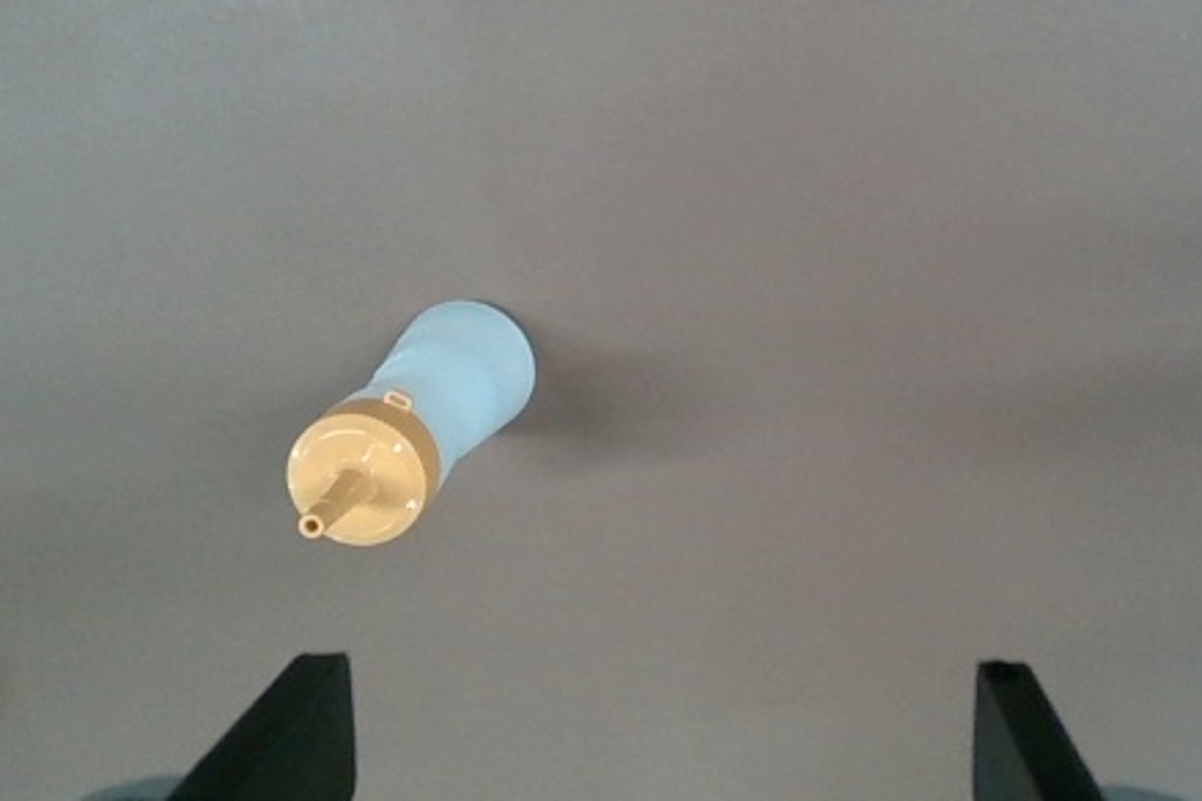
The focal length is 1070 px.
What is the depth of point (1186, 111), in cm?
51.9
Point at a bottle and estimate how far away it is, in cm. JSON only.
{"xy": [371, 459], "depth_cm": 39.4}
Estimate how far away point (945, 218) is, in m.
0.53
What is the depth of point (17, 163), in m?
0.53
